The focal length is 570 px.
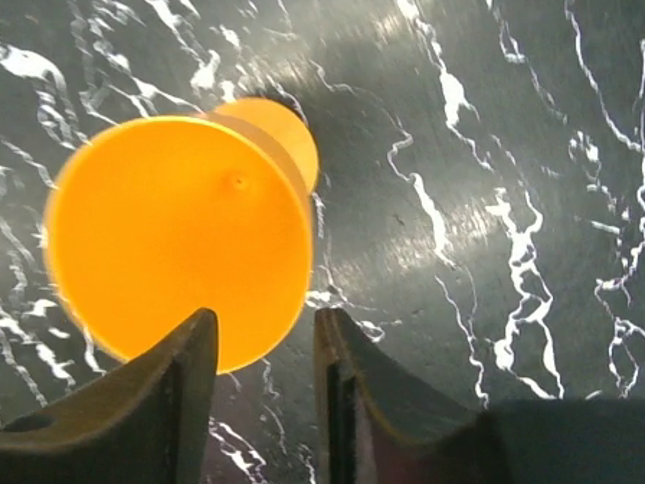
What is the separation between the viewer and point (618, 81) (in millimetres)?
311

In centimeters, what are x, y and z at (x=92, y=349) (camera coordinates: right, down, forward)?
(-15.3, 7.1, 36.9)

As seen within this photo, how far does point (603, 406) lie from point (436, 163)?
0.298 meters

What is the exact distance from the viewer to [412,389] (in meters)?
0.090

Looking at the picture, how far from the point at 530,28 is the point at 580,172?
85 millimetres

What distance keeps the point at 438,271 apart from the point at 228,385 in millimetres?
157

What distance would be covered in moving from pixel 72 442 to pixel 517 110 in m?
0.305

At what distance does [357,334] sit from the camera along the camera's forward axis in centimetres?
12.3

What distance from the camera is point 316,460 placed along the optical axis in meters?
0.389

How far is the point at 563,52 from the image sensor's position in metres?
0.308

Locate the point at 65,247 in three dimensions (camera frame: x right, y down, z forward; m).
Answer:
(-0.081, 0.002, 0.174)

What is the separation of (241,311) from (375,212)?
15.4 cm

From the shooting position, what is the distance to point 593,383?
1.200 feet

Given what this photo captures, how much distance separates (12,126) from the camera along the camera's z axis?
32.6 cm

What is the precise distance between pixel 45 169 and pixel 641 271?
14.24 inches

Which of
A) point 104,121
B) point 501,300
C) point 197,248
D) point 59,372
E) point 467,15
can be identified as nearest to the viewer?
point 197,248

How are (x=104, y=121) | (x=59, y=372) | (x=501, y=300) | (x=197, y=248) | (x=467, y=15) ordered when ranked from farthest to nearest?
(x=59, y=372) → (x=501, y=300) → (x=104, y=121) → (x=467, y=15) → (x=197, y=248)

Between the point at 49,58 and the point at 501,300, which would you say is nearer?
the point at 49,58

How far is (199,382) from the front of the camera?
0.125m

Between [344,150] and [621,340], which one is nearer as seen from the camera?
[344,150]

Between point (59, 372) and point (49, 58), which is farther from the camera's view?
point (59, 372)

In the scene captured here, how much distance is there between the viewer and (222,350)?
0.627 ft

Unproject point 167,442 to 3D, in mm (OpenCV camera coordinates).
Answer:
(-29, 38, 104)
